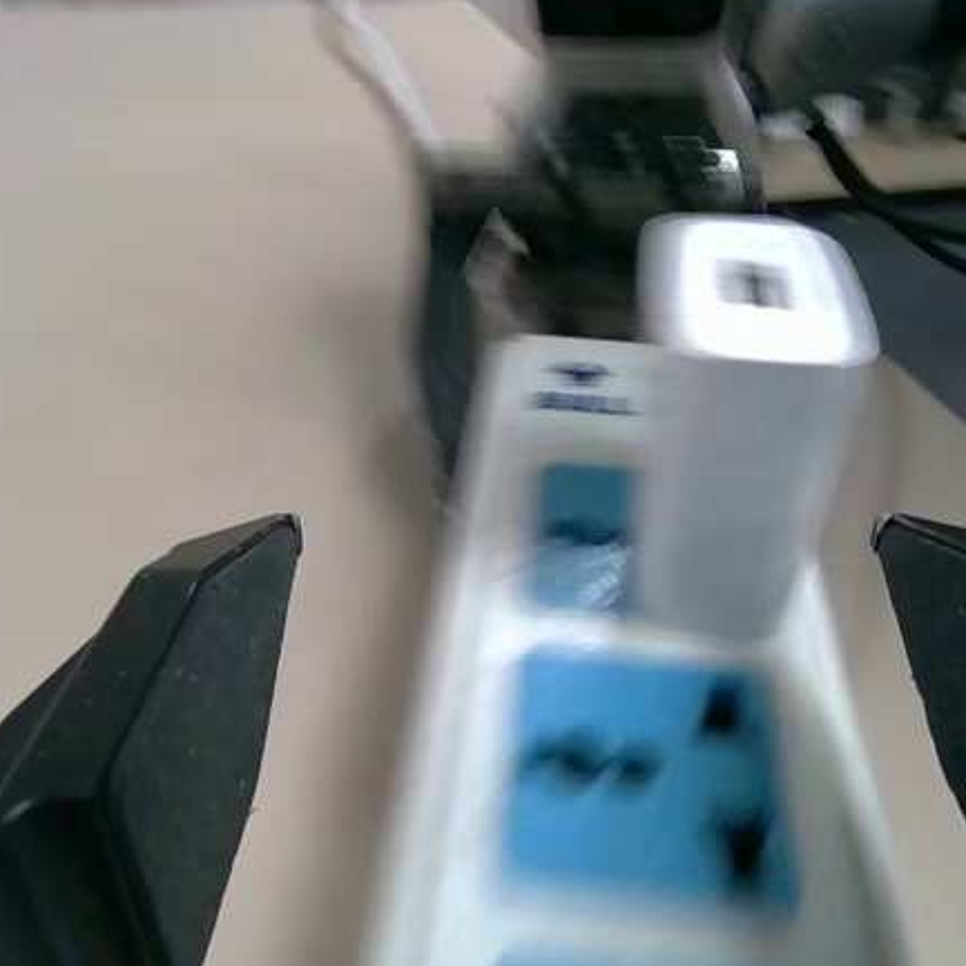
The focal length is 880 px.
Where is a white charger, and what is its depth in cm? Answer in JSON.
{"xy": [757, 313], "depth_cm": 10.8}
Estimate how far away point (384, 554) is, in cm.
17.8
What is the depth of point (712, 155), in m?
0.194
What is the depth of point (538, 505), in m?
0.141
